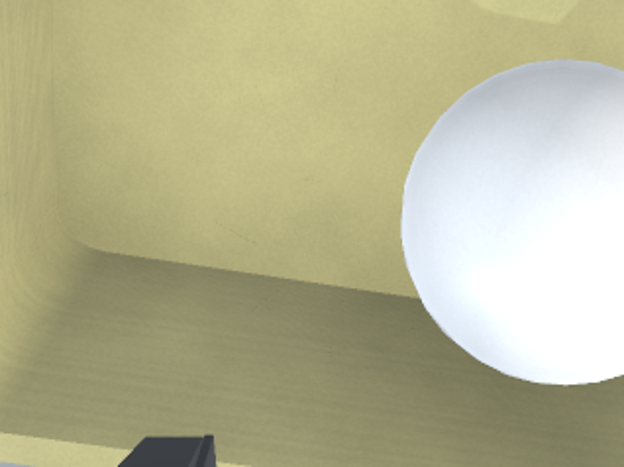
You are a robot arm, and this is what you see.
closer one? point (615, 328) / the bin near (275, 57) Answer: point (615, 328)
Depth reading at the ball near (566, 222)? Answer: around 6.1 inches
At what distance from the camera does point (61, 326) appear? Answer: around 8.3 inches
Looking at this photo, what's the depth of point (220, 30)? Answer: around 8.3 inches
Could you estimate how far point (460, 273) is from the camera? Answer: around 6.6 inches
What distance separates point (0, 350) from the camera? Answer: around 7.8 inches
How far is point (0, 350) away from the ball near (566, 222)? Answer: around 4.7 inches
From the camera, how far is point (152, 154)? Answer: around 8.9 inches
